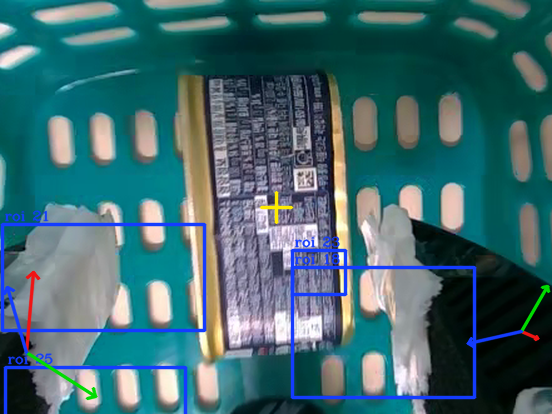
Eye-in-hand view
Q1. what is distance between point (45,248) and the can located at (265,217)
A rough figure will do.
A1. 7 cm or so.

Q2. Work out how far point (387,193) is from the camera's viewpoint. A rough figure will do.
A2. 21 cm.

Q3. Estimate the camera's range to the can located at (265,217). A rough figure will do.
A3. Around 16 cm.

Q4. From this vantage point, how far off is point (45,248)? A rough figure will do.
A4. It's about 11 cm away.

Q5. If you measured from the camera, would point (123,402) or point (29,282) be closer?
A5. The closer one is point (29,282).

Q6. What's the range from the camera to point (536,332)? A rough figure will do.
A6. 8 cm, roughly.

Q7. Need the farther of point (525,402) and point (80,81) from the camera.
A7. Point (80,81) is further away.

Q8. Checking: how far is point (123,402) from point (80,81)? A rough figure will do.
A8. Approximately 14 cm.

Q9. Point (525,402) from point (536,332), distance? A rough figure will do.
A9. Somewhere around 2 cm.

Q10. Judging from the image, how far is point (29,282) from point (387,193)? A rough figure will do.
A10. Roughly 15 cm.

